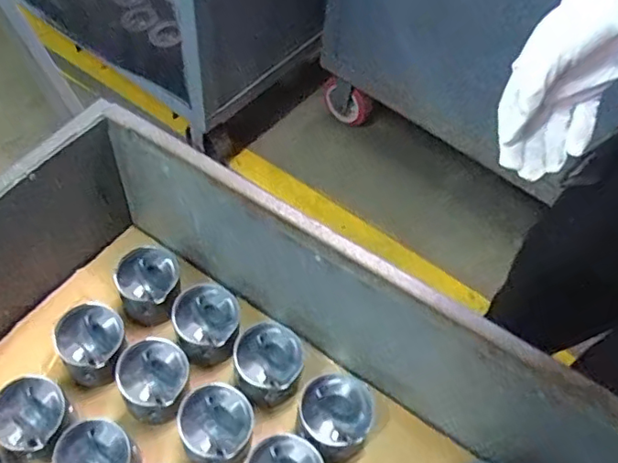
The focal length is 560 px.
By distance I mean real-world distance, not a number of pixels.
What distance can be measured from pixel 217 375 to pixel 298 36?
99.8 cm

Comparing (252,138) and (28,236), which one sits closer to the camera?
(28,236)

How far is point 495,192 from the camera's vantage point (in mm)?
1495

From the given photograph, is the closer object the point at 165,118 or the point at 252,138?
the point at 165,118

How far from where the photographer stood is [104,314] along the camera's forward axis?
27.41 inches

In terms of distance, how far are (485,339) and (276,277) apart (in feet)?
0.92

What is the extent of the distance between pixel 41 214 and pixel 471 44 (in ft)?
3.10

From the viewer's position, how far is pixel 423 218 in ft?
4.85

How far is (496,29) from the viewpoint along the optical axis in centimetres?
121.8

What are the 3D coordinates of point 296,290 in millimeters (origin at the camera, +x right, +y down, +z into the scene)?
(-19, 79, 744)

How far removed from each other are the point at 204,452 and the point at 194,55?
89.0 cm

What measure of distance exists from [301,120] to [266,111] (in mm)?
117

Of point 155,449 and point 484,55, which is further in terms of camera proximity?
point 484,55

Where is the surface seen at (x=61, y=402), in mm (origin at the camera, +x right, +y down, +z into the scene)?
(-299, 207, 637)

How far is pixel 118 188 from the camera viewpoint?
0.81 metres

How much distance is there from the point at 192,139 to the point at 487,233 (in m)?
0.76

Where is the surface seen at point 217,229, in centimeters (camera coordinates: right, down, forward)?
(-12.5, -0.3, 75.4)

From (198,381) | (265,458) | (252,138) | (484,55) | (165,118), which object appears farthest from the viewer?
(252,138)

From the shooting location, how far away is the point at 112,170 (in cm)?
78.0

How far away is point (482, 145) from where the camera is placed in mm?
1345

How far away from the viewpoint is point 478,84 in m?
1.28

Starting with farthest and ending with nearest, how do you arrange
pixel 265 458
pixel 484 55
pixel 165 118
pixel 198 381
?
pixel 165 118 → pixel 484 55 → pixel 198 381 → pixel 265 458

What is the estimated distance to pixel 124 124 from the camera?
0.70m
